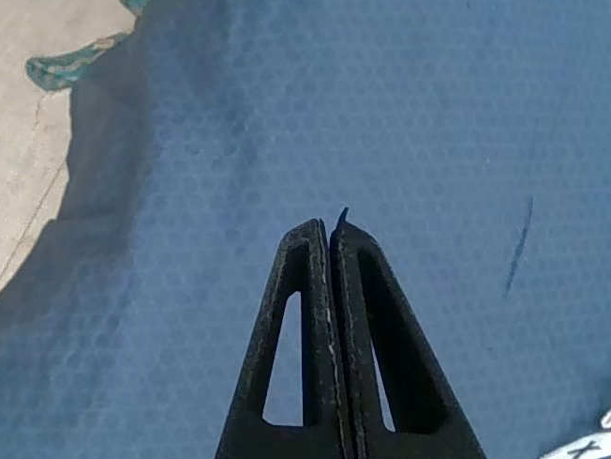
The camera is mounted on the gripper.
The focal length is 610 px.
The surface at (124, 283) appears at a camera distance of 23.1 centimetres.
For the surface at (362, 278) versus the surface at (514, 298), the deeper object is the surface at (514, 298).
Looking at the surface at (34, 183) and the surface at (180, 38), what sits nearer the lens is the surface at (180, 38).
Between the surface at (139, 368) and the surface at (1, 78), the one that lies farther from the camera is the surface at (1, 78).
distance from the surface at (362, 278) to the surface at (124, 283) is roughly 14.6 centimetres
